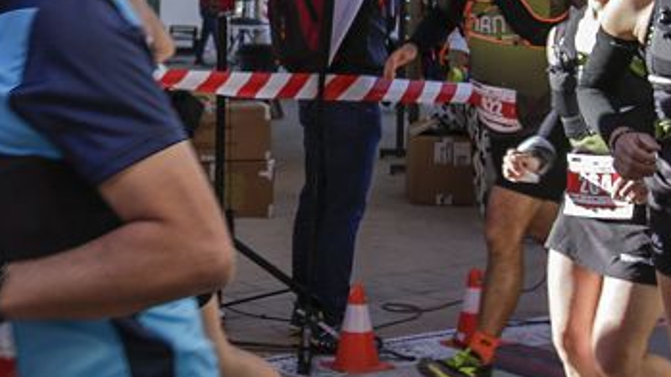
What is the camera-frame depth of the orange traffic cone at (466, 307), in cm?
645.1
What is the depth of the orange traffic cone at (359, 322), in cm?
644.5
